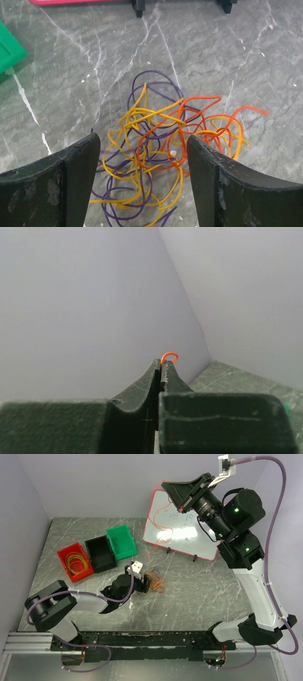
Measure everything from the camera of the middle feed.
### How far away from the viewer does pixel [293, 344] sit? Round it. Answer in a sentence.
From where the picture was taken, pixel [293, 344] is about 62 cm away.

### Give me the depth of pixel [25, 379]. Round it. Answer in a sentence.
The camera depth at pixel [25, 379] is 69 cm.

### How far is pixel [260, 334] from me, looking through this camera? Round it. Answer in a sentence.
The range from the camera to pixel [260, 334] is 72 cm.

### Checking: how far is pixel [76, 386] from my camera right now? Round it. Answer in a sentence.
In camera coordinates, pixel [76, 386] has a depth of 77 cm.

